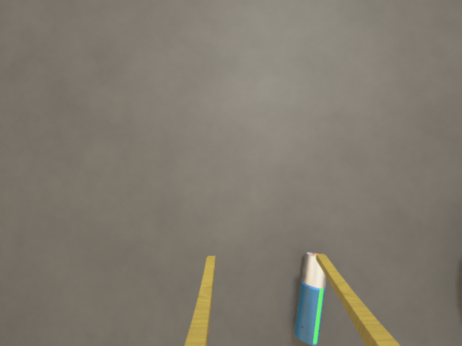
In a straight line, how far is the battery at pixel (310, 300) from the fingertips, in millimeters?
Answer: approximately 58 millimeters
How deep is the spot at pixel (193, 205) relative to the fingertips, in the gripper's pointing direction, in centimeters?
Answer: approximately 5.5 centimeters
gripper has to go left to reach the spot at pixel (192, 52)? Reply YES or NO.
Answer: YES
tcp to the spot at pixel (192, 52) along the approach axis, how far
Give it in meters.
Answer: approximately 0.119 meters
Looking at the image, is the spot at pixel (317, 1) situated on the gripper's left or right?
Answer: right
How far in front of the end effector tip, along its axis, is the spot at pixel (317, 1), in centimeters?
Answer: approximately 13.4 centimeters
